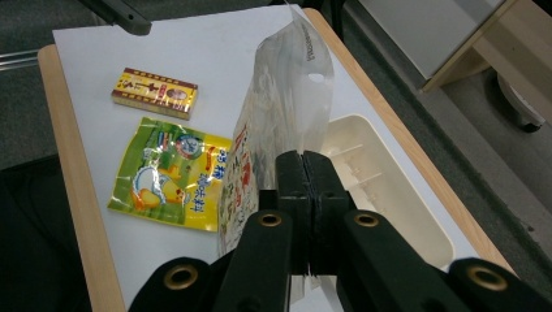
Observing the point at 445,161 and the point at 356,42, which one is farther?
the point at 356,42

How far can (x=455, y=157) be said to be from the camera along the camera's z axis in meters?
1.368

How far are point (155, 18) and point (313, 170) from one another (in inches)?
62.90

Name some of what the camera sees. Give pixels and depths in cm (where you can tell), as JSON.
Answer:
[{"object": "bag", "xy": [280, 130]}, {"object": "tray", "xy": [397, 195], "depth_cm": 40.5}]

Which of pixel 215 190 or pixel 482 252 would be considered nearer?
pixel 215 190

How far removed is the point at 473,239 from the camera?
48.7 cm

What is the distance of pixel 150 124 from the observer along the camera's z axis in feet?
1.376

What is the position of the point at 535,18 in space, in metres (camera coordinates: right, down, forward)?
(0.983, -0.518, 1.065)

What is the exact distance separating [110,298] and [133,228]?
0.084m

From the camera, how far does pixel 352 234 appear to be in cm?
6.6

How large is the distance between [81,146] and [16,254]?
175 millimetres

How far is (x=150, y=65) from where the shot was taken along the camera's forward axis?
0.498m

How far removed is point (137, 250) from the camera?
0.359 metres

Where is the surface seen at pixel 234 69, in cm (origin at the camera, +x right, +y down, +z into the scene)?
(-7.6, -16.3, 53.4)

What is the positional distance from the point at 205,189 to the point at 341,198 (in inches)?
13.82

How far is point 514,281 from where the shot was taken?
0.052m

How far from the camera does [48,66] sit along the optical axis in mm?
473

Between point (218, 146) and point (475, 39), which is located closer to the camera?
point (218, 146)
